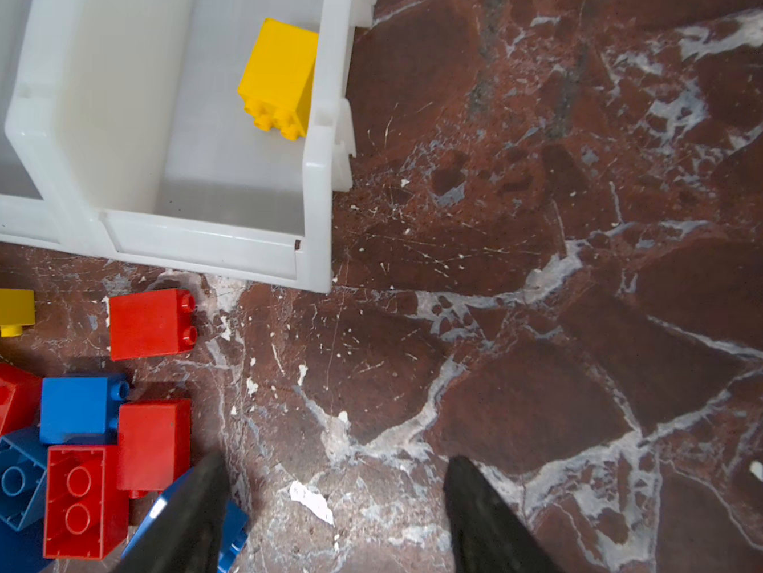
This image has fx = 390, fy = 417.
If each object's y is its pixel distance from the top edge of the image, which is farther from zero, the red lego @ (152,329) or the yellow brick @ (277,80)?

the red lego

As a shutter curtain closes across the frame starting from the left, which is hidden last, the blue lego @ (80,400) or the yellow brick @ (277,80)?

the yellow brick

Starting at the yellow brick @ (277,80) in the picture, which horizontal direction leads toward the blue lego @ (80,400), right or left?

left

